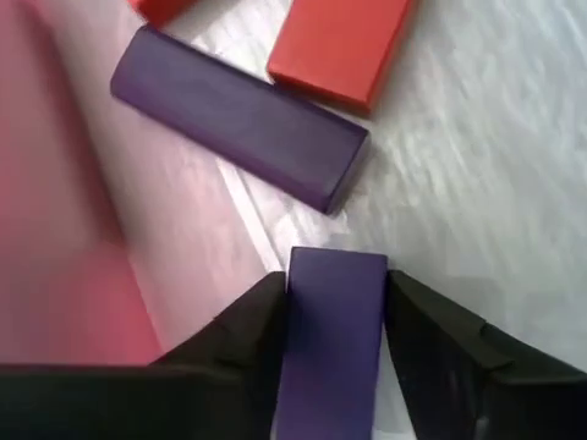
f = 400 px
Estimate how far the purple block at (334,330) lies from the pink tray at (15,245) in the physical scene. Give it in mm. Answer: about 74 mm
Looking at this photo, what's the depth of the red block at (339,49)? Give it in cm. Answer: about 9.4 cm
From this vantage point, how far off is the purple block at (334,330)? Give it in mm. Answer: about 88 mm
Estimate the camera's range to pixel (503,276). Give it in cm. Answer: about 9.6 cm
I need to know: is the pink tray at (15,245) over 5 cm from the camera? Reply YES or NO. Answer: YES
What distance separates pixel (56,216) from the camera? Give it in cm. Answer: about 10.2 cm
